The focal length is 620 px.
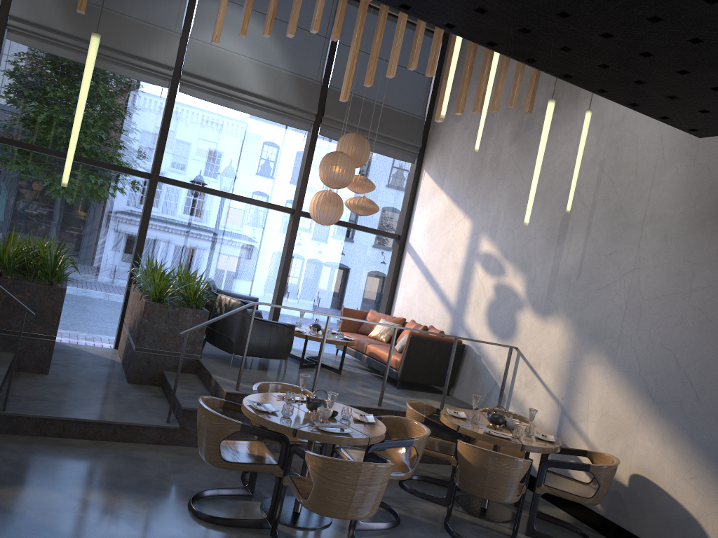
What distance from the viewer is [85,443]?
203 inches

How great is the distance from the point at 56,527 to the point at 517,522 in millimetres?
3447

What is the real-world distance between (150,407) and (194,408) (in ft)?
2.09

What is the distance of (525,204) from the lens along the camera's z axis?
7.48m

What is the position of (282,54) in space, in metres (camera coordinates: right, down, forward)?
(-1.09, -3.07, 8.91)

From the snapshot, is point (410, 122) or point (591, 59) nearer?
point (591, 59)

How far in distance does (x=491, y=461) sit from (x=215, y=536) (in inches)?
80.4

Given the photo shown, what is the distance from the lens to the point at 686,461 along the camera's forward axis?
198 inches

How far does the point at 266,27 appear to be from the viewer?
6001 millimetres

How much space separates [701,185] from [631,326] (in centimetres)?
138

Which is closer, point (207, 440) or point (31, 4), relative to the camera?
point (207, 440)

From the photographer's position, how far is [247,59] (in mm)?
8707

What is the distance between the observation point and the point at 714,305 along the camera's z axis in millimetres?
5075

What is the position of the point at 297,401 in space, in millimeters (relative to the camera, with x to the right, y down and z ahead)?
(-489, 1054, 4960)

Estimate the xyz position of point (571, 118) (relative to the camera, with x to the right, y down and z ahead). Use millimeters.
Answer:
(2403, -1704, 7046)

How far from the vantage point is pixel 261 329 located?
6888mm

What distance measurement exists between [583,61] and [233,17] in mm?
8411

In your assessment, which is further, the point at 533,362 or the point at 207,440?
the point at 533,362

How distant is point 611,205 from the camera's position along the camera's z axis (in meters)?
6.26

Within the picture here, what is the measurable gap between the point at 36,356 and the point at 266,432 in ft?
11.0

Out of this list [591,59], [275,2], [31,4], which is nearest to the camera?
[591,59]

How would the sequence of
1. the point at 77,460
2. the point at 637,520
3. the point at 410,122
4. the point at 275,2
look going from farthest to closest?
the point at 410,122
the point at 275,2
the point at 637,520
the point at 77,460

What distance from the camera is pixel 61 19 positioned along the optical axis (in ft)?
25.3
